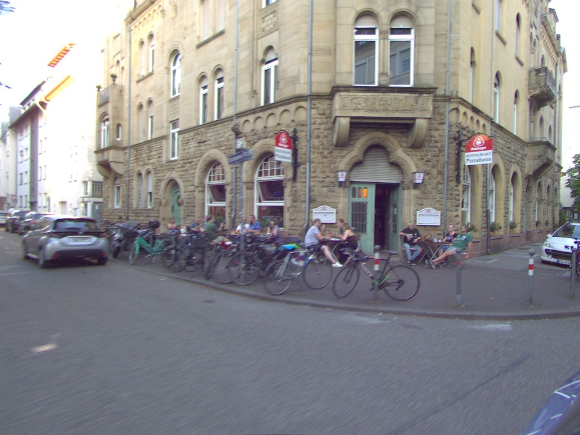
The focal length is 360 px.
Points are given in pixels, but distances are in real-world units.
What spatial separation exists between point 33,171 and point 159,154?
100ft

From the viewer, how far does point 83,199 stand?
1083 inches

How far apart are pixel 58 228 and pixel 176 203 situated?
24.1ft

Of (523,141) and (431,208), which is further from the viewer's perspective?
(523,141)

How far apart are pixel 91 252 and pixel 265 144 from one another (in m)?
6.77

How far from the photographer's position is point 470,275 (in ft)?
31.1

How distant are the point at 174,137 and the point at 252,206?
7.77m

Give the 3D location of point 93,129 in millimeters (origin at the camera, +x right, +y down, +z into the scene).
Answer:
(-15230, -6586, 27227)

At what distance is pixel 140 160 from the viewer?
20.8m

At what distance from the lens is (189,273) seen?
9.07 m

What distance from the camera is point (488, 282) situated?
8.55 metres

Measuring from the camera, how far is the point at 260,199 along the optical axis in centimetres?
1451

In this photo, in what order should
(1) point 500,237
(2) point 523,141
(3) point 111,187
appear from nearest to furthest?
(1) point 500,237 < (2) point 523,141 < (3) point 111,187

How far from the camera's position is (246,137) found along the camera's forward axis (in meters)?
14.1

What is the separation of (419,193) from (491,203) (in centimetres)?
452

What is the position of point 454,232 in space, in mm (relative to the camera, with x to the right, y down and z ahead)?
(5017, 445, 11213)

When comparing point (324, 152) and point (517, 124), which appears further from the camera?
point (517, 124)

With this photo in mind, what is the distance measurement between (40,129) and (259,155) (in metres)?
35.7

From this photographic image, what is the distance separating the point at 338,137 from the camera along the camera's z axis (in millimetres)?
11621

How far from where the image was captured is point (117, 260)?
11.6 m

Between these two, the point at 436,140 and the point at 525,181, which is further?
the point at 525,181

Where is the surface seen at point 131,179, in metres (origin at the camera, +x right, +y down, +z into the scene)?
(-9.70, -2.22, 21.65)

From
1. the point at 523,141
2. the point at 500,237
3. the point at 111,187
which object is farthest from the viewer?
the point at 111,187
